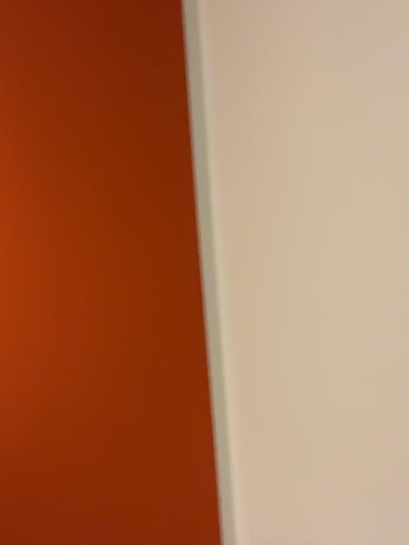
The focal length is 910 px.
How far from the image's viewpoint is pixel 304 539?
142cm

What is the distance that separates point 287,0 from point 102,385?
625 millimetres

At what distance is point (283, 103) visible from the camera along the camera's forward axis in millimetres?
1296

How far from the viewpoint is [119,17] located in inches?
52.6

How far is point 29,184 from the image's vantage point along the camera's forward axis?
4.13 feet

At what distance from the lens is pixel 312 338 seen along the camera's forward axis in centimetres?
133

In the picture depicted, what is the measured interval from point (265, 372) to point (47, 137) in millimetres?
496

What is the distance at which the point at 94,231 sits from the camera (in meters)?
1.35

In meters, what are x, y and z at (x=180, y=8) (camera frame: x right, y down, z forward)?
(-0.04, -0.42, 1.41)

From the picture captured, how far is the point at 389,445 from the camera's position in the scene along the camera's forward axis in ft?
4.10

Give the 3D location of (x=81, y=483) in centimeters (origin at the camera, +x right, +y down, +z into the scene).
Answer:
(-19, 32, 137)

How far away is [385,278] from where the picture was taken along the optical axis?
3.95 feet

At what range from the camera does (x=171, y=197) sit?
1435 mm

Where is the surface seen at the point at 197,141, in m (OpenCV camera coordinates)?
(-0.01, -0.21, 1.44)
